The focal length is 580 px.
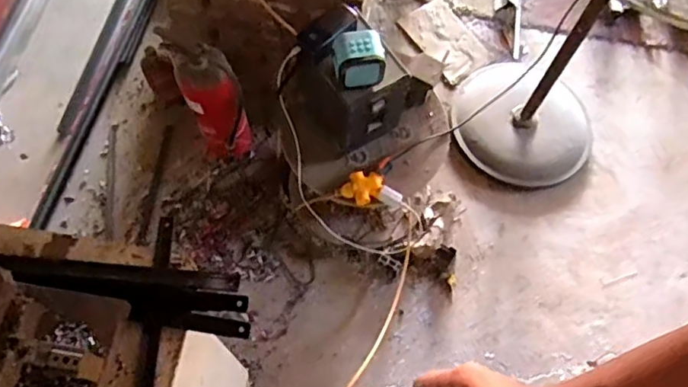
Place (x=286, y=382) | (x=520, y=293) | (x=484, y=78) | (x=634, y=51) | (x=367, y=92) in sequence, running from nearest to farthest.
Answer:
(x=367, y=92), (x=286, y=382), (x=520, y=293), (x=484, y=78), (x=634, y=51)

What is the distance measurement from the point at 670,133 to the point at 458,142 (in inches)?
27.46

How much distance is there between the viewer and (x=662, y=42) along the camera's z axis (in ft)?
6.541

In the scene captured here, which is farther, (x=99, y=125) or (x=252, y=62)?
(x=99, y=125)

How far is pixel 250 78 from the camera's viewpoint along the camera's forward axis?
5.250 feet

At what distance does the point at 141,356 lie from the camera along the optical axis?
657mm

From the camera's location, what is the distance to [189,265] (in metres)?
0.709

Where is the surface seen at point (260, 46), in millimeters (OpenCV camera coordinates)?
(-219, -387, 1528)

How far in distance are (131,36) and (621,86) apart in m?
1.598

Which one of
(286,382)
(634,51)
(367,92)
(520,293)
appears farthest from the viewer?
(634,51)

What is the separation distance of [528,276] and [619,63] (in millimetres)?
848

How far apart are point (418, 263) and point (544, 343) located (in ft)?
1.293

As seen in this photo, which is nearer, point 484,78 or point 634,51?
point 484,78

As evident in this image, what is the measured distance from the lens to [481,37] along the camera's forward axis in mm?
1971

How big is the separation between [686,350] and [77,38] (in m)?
1.959

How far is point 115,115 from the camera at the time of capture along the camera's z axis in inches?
69.20

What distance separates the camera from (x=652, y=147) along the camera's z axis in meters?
1.831

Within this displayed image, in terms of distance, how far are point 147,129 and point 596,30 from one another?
157.2 cm

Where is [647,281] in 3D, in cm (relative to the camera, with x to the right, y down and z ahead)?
(82.4, 23.9, 158.5)

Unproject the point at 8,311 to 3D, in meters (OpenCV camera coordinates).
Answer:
(-0.283, 0.100, 0.490)

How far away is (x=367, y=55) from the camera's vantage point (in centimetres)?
106.6

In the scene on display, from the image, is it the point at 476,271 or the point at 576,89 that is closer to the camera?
the point at 476,271

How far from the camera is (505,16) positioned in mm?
1993
